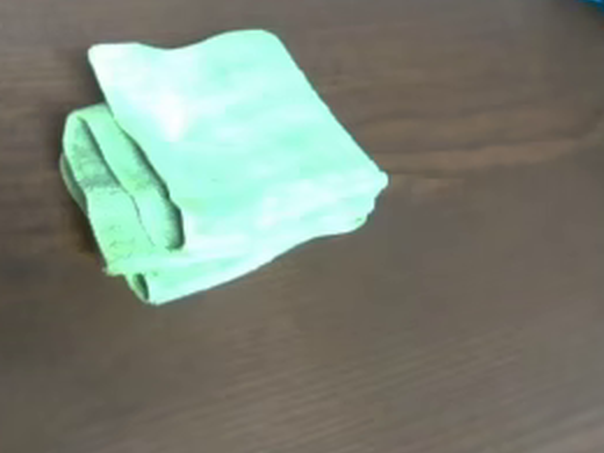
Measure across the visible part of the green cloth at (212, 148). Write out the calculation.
Real size ~ 11.6 cm
Edge pixels: (173, 52), (260, 263)
Size in pixels = sqrt((260 - 173)**2 + (263 - 52)**2) = 228 px
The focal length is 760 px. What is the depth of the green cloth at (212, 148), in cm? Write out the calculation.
Depth = focal length * real size / size in pixels = 760 * 11.6 / 228 = 38.7 cm
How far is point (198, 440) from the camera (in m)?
0.35
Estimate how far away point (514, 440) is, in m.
0.40
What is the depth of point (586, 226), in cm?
49.6
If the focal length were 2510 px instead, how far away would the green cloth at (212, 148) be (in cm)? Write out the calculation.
Depth = focal length * real size / size in pixels = 2510 * 11.6 / 228 = 127.7 cm
